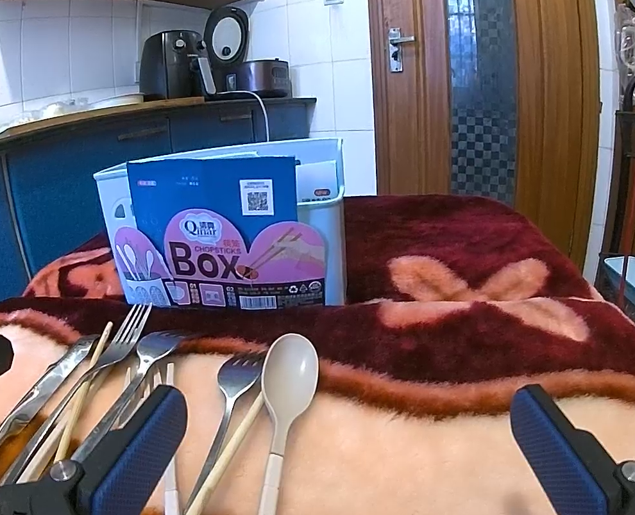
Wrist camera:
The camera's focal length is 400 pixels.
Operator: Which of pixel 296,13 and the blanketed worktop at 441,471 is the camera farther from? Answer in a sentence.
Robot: In terms of distance to the camera, between pixel 296,13 and the blanketed worktop at 441,471 the larger belongs to pixel 296,13.
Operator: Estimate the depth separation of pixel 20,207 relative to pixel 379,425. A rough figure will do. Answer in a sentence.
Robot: How much farther pixel 20,207 is than pixel 379,425 from the camera: 0.45 m.
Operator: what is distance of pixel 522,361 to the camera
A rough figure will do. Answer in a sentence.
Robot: The distance between the lens and pixel 522,361 is 0.19 m.
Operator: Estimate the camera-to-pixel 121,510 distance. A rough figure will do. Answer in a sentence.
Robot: The distance from the camera to pixel 121,510 is 0.06 m.
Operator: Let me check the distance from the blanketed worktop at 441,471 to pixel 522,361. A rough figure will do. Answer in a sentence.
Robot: As the crow flies, the blanketed worktop at 441,471 to pixel 522,361 is 0.09 m.
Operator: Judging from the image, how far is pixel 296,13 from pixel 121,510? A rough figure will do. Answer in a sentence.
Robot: The segment joining pixel 296,13 and pixel 121,510 has a length of 1.76 m.
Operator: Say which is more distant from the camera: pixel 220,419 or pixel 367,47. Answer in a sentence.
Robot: Measured from the camera, the farther of pixel 220,419 and pixel 367,47 is pixel 367,47.
